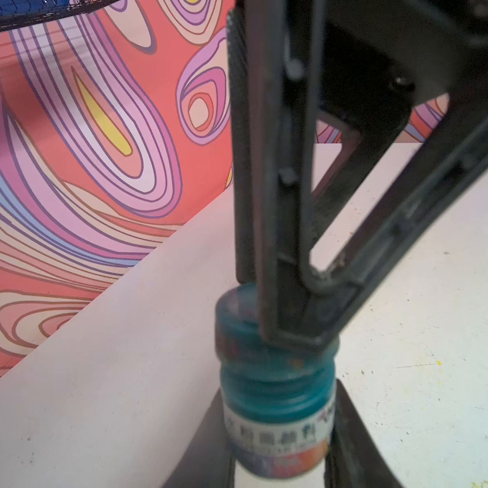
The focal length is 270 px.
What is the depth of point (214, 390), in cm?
31.4
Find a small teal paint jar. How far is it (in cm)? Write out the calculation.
Location: (271, 425)
Edges: (220, 381), (335, 381)
Size in pixels = 335 - 220 = 115 px
Actual size: about 2.9 cm
Distance = focal length * actual size / size in pixels = 270 * 2.9 / 115 = 6.8 cm
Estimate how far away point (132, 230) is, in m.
0.563
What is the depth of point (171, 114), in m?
0.593
